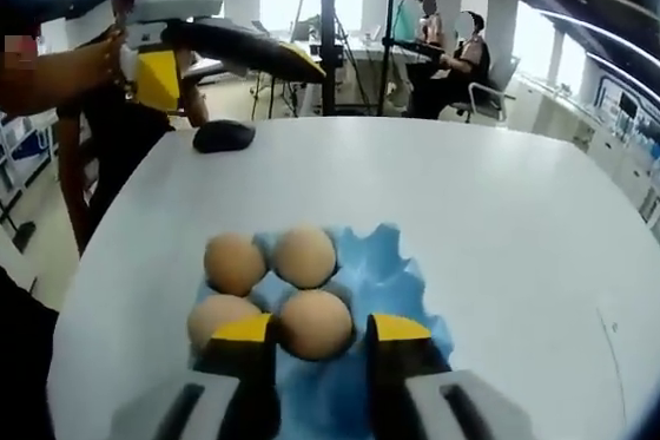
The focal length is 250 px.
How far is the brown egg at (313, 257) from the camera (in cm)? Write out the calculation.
True size ~ 3.9 cm
Edges: (274, 257), (335, 257)
Size in the image = 335 - 274 = 61 px
Depth = focal length * true size / size in the image = 250 * 3.9 / 61 = 16.0 cm
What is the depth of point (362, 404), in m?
0.089
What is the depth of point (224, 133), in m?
0.333
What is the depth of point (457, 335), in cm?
14.3
